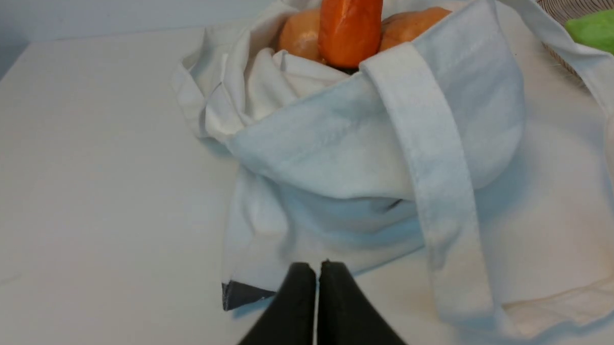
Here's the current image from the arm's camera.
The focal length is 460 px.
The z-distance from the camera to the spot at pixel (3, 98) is 0.459 m.
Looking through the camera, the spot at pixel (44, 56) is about 0.520 m away.
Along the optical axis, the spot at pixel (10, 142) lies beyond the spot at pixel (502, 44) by 0.154 m.
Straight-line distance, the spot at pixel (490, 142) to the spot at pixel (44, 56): 0.488 m.
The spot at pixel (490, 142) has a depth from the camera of 0.263 m.
